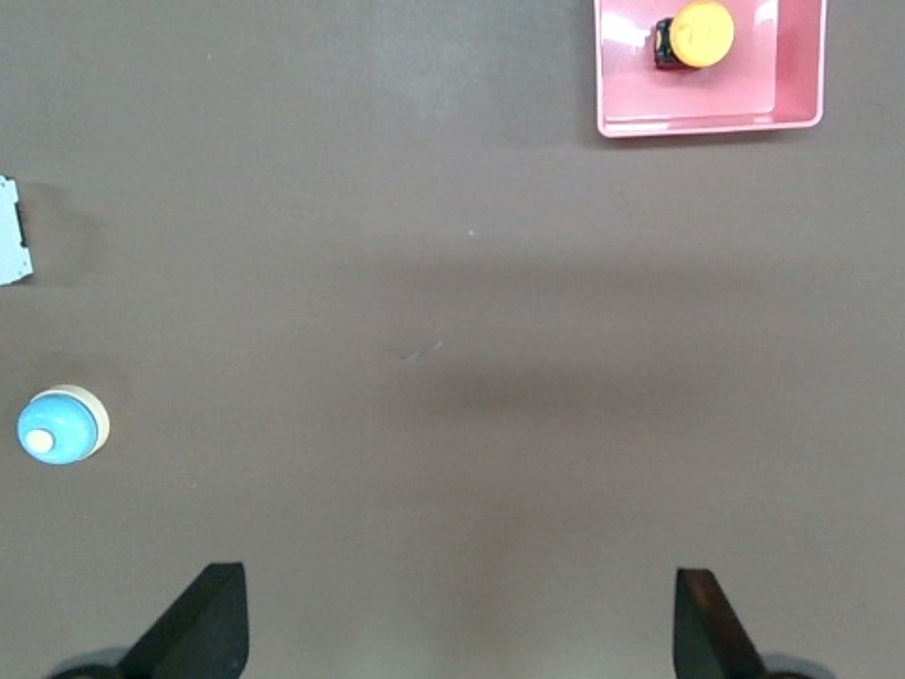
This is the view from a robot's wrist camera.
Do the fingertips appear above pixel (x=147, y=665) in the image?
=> yes
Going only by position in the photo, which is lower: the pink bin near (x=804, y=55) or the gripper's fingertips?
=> the gripper's fingertips
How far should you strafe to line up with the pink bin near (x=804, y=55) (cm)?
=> 20.5 centimeters to the right
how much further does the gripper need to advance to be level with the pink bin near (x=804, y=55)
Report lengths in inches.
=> 13.3 inches
